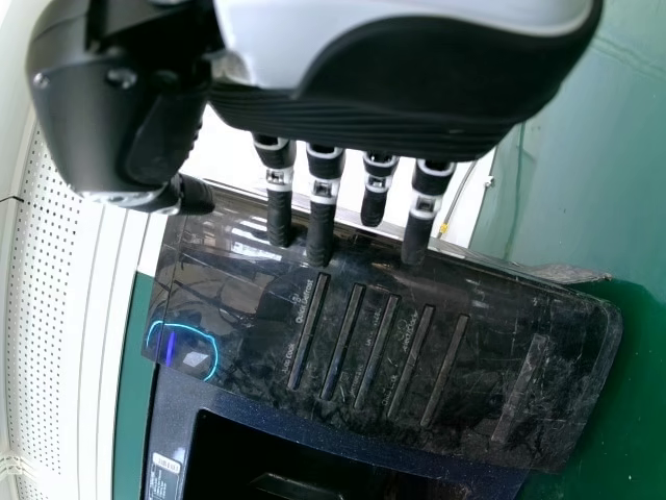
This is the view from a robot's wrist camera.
- Please tell me the depth of the control panel at (468, 353) as seen from the camera. Give it in millimeters. Leave out the unit.
= 176
- What's the depth to point (73, 255) (millimeters)? Leave out the unit.
= 590
- Where along the depth axis is point (251, 483), counting from the camera (millimeters)? Leave out the unit.
= 460
- What is the true 3D distance from point (225, 398) to the control panel at (468, 353) (millimeters)? Leave out the unit.
= 136
- What's the distance to point (40, 403) from the camera position (millimeters)? Leave out the unit.
= 596
